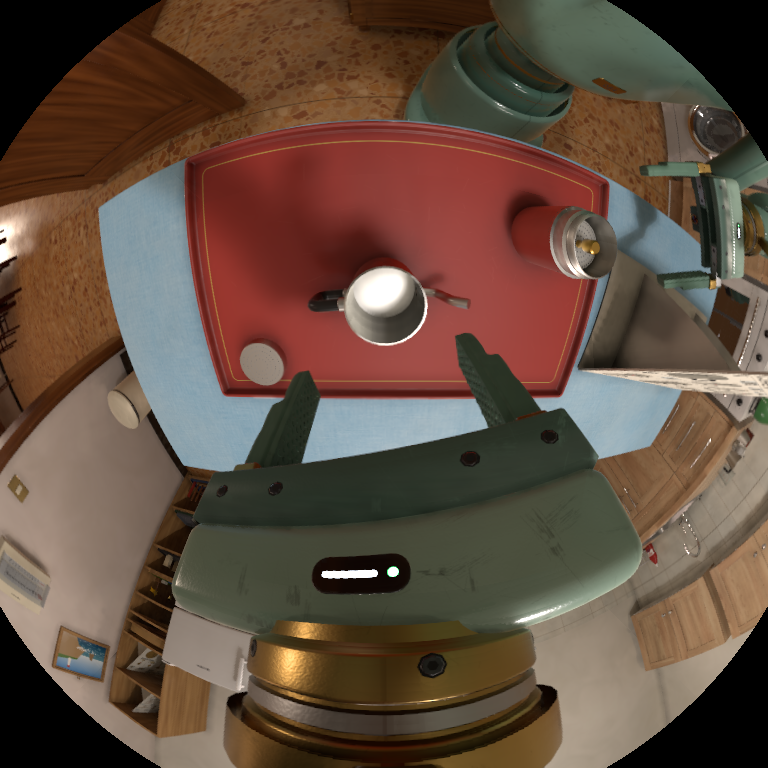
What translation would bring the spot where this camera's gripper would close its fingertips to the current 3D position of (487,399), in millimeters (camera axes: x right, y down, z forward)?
(40, 16, -55)

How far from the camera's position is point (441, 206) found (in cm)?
22.5

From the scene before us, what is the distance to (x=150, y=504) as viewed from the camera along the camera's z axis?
122.1cm

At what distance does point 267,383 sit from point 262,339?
58 mm

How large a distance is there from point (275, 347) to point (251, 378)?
0.058 meters

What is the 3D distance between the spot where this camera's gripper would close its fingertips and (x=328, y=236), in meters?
0.176

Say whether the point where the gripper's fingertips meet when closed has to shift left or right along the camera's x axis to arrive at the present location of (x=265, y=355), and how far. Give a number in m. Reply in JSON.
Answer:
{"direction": "left", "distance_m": 0.142}

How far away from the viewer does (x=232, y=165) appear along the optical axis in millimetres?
185

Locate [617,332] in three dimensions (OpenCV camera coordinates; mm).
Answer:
(364, -80, 299)

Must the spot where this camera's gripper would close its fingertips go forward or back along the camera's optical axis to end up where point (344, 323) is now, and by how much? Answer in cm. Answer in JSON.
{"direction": "forward", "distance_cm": 14.2}

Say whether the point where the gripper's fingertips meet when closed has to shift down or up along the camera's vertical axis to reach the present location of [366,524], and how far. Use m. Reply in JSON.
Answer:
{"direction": "down", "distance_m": 0.039}

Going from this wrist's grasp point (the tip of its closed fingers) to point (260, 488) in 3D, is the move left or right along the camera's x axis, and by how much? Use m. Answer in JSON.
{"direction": "left", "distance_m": 0.034}

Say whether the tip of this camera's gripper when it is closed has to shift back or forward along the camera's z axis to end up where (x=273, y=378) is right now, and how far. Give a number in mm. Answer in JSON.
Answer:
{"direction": "forward", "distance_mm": 164}

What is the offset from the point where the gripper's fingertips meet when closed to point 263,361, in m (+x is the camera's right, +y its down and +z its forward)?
(-0.147, -0.018, 0.150)

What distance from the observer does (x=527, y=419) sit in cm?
6.2

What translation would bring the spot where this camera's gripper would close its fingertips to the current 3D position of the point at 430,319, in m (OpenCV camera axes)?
(0.053, -0.063, 0.141)

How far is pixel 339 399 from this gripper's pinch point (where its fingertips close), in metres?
0.217

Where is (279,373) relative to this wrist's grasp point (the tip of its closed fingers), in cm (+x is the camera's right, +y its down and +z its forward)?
(-12.9, -0.3, 16.0)

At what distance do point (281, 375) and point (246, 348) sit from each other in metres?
0.056

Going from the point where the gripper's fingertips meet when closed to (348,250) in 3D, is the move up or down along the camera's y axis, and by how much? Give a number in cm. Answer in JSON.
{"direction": "up", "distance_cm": 12.7}
